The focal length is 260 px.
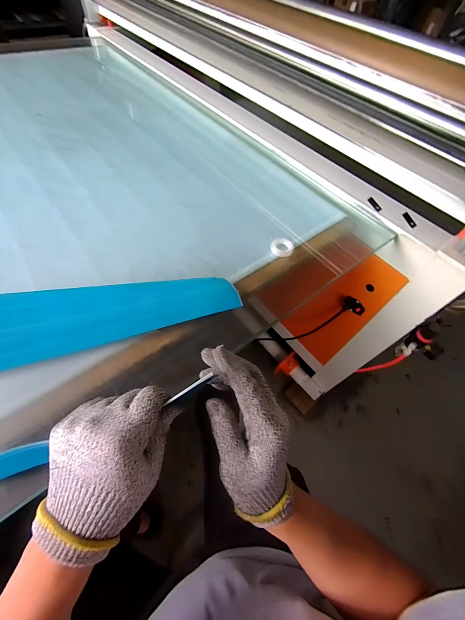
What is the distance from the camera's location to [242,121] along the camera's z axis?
749mm

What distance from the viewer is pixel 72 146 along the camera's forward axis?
0.60 meters

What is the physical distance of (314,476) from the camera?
101.9 cm

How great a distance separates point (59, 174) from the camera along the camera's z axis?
54.3 centimetres

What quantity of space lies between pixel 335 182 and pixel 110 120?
1.953 ft

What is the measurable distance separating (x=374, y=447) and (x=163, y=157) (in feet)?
4.07

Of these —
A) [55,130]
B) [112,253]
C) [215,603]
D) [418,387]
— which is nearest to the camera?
[215,603]

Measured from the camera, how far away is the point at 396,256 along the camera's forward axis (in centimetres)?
55.9

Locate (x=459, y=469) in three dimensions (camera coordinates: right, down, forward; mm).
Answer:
(880, 616, 1022)

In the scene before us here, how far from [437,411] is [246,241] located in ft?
3.88

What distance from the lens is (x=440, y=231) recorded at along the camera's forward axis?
20.77 inches

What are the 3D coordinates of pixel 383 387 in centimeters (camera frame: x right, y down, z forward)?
(69.9, 35.8, 121.8)

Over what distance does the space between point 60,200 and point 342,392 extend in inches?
44.76

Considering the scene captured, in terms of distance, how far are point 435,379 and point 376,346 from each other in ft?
2.28

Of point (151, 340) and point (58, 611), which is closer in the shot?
point (58, 611)

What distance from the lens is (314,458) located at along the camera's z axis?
104.2 cm

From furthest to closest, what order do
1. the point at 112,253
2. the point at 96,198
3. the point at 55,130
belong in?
the point at 55,130 > the point at 96,198 > the point at 112,253

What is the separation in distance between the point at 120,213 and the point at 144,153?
8.77 inches

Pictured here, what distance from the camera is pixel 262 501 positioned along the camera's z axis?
226 millimetres

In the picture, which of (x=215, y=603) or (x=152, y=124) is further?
(x=152, y=124)

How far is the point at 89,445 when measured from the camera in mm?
188

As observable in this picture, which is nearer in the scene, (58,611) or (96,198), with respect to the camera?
(58,611)

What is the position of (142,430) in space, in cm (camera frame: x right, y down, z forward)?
(-6.8, 9.0, 19.7)
